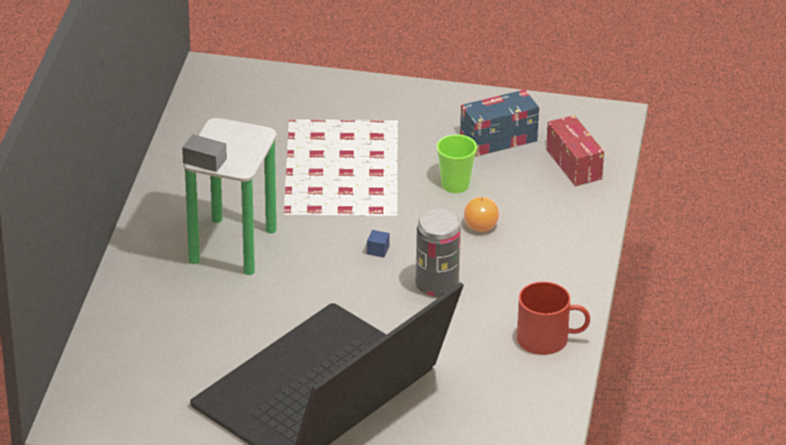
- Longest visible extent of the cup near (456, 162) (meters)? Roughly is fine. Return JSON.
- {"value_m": 0.1}
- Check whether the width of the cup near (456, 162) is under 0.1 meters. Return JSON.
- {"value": true}
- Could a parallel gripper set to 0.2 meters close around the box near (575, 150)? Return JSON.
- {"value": true}
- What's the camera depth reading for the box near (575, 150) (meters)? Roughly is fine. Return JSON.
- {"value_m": 5.2}
